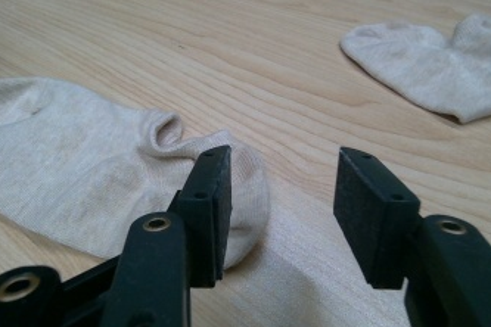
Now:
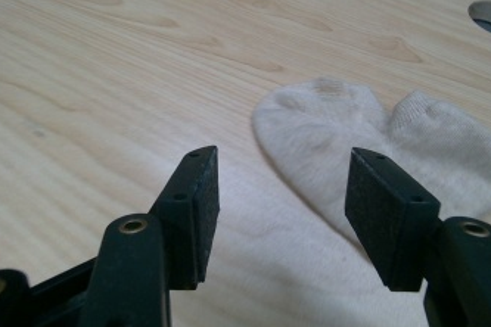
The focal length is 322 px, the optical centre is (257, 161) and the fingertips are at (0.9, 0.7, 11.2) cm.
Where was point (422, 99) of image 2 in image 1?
[478, 17]
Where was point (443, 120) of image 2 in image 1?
out of view
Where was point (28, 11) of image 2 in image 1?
out of view
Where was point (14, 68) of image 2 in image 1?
[157, 14]
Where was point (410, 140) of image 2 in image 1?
[471, 45]
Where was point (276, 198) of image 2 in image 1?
[364, 86]
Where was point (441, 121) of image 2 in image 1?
out of view
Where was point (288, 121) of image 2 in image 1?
[370, 41]
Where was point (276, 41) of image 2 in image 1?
[350, 5]
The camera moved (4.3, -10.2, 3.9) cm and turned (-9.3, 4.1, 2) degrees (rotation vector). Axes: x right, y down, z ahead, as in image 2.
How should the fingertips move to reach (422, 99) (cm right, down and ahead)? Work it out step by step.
In image 1: (478, 17)
Lens distortion: small
Without the rotation = (478, 17) rotated by (9.3, -4.1, -2) degrees = (458, -50)
Parallax in y = -50 - 99 = -149 px
Pixels from centre = -50 - 161 = -211 px
Depth = (focal length * move down - pixels from centre * move ahead) / parallax = (322 * (-10.2) - (-211) * 3.9) / (-149) = (-3284.4 - (-822.9)) / (-149) = -2461.5 / (-149) = 16.5 cm
Right of the camera = (x - centre x) * depth / focal length = (422 - 257) * 16.5 / 322 = 8.5 cm
Down from the camera = (y - centre y) * depth / focal length = (99 - 161) * 16.5 / 322 = -3.2 cm
From the fingertips = (right, down, depth) - fingertips = (8.5, -3.2, 16.5) - (0.9, 0.7, 11.2) = (7.6, -3.9, 5.3) cm
Between the fingers? no
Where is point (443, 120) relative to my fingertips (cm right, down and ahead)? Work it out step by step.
In image 1: out of view, so can't triangulate
Depth by eye ~ 15.5 cm
Right of the camera = (x - centre x) * depth / focal length = (443 - 257) * 15.5 / 322 = 9.0 cm
Down from the camera = (y - centre y) * depth / focal length = (120 - 161) * 15.5 / 322 = -2.0 cm
From the fingertips = (right, down, depth) - fingertips = (9.0, -2.0, 15.5) - (0.9, 0.7, 11.2) = (8.1, -2.7, 4.3) cm
Between the fingers? no
